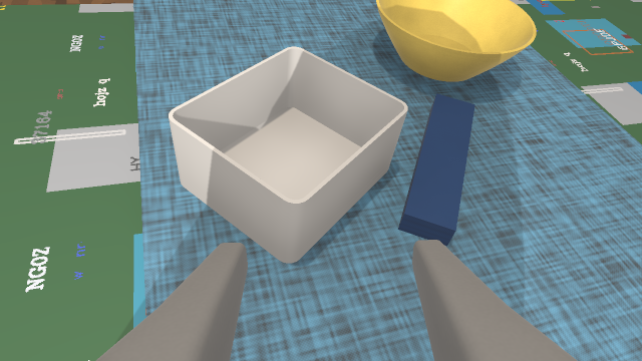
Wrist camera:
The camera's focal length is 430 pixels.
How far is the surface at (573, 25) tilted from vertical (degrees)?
90
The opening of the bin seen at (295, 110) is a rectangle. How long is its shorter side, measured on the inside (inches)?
3
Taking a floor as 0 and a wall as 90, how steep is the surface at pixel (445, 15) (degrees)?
54
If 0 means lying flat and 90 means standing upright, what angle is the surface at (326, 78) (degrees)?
90
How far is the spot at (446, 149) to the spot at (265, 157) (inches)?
4
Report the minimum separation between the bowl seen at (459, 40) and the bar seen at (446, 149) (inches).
1
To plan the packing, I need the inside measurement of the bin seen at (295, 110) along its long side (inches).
4
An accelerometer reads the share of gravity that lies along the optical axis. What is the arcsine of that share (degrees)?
47
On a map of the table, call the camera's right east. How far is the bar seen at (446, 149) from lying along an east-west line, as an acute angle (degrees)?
71
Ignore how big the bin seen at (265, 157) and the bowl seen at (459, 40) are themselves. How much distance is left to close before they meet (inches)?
3
